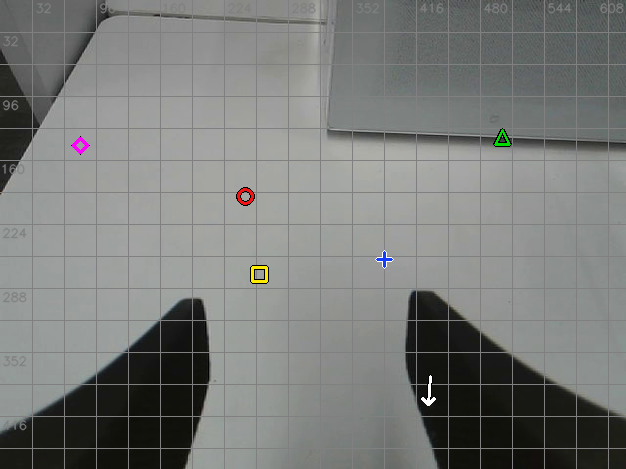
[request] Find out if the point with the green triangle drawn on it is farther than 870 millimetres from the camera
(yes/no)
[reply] no
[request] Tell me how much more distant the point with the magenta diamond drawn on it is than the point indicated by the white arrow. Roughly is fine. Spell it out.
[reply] four hundred seventeen millimetres
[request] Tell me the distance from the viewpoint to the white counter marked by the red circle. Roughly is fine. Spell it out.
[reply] four hundred eighty-two millimetres
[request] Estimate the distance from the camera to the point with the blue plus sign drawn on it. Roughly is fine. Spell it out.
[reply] four hundred thirty-six millimetres
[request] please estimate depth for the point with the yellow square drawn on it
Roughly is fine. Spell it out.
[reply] four hundred twenty-one millimetres
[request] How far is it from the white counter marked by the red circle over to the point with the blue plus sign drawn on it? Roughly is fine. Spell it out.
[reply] one hundred fifty-three millimetres
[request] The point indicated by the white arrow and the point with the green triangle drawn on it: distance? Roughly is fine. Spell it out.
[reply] four hundred eighty-six millimetres
